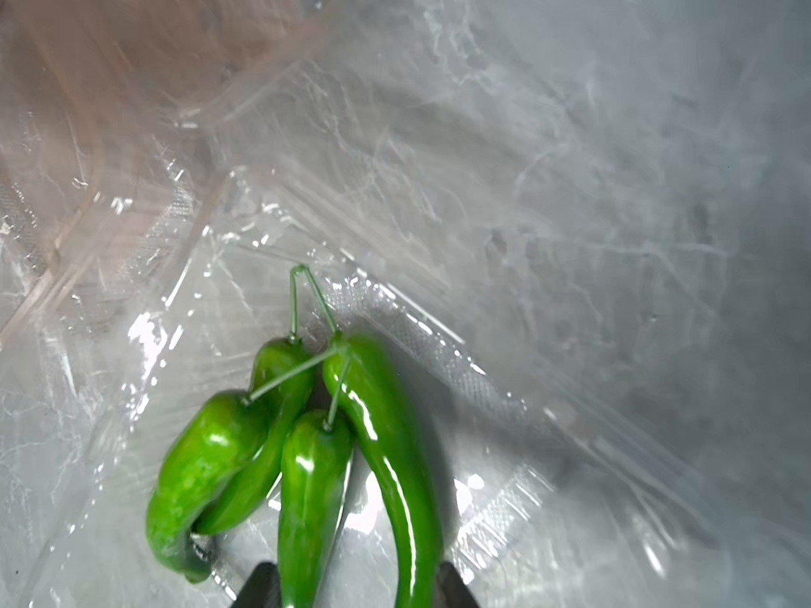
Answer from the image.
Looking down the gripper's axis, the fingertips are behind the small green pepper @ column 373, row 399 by 5 centimeters.
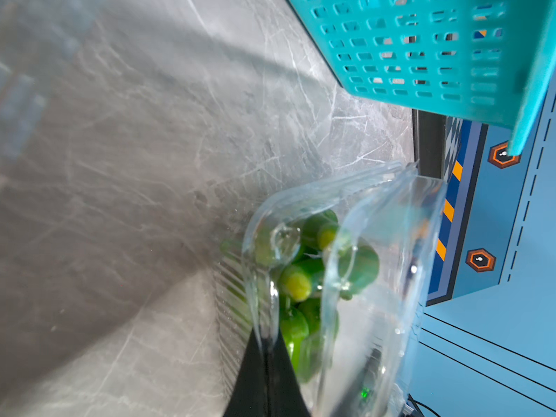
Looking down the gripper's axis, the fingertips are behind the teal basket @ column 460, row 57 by 6 centimeters.
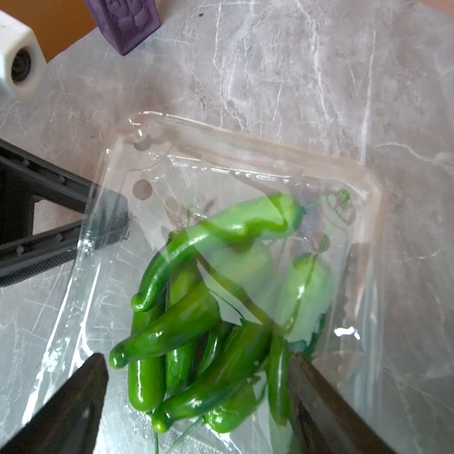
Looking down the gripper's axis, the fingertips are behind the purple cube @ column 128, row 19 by 26 centimeters.
